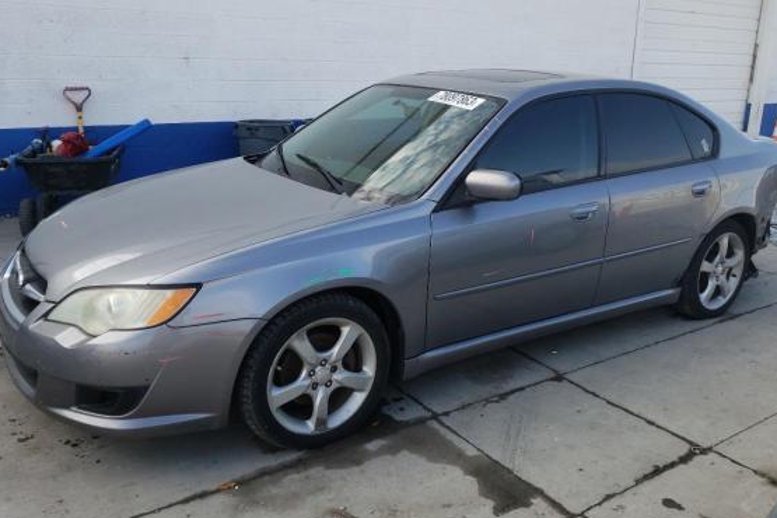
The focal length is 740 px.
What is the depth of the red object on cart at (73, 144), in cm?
613.3
